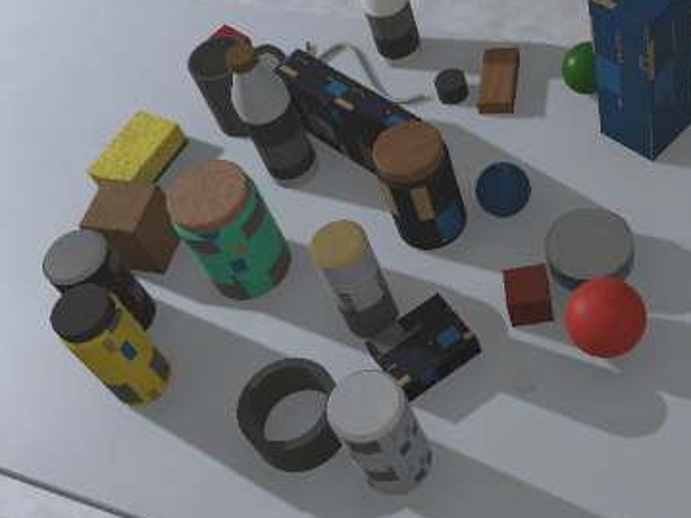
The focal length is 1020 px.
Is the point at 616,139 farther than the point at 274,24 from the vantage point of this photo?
No

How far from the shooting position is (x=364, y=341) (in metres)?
1.015

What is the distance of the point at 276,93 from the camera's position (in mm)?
1059

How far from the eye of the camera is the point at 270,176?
3.864ft

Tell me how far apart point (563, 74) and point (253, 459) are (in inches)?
20.62

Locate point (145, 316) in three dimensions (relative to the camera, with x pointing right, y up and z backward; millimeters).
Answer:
(-206, -60, -1083)

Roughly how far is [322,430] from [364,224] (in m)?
0.268

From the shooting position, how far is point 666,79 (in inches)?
38.27

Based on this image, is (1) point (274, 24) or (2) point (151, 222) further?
(1) point (274, 24)

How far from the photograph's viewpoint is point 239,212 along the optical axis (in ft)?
3.246

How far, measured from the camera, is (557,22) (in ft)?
7.329

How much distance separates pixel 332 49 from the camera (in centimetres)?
126.4

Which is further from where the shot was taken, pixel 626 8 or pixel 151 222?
pixel 151 222

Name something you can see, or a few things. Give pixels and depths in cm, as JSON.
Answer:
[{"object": "ball", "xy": [503, 189], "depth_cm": 101.2}, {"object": "can", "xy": [380, 432], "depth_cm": 81.7}, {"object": "block", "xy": [499, 81], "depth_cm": 113.9}, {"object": "sponge", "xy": [139, 151], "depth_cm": 120.8}]

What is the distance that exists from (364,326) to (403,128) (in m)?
0.195

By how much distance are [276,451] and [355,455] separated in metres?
0.097

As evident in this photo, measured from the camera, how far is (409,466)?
0.874 metres

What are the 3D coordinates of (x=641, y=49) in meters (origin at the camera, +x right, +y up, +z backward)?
(0.273, 0.193, -0.926)
